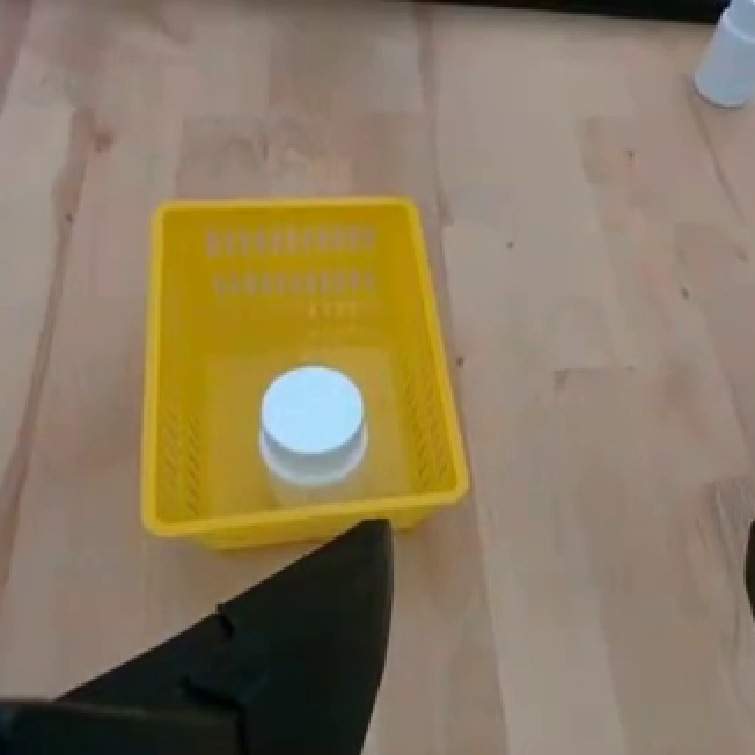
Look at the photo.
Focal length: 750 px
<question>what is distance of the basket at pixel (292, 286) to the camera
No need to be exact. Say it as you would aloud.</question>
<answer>Thirty-five centimetres</answer>
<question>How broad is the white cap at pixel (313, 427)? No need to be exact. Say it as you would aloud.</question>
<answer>Three centimetres</answer>
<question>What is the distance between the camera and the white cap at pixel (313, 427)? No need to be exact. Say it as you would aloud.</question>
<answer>Twenty-six centimetres</answer>
